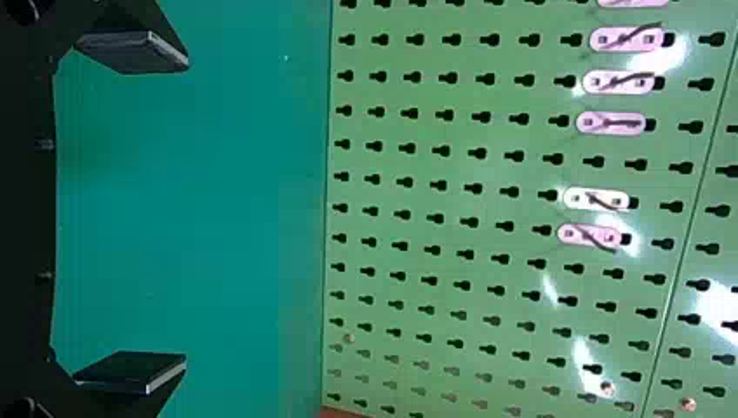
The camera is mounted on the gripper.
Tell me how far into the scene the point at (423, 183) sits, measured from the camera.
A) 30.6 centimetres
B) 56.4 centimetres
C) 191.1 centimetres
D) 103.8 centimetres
B
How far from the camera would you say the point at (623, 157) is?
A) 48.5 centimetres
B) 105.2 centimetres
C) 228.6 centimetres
A
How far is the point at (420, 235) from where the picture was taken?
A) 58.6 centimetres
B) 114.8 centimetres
A
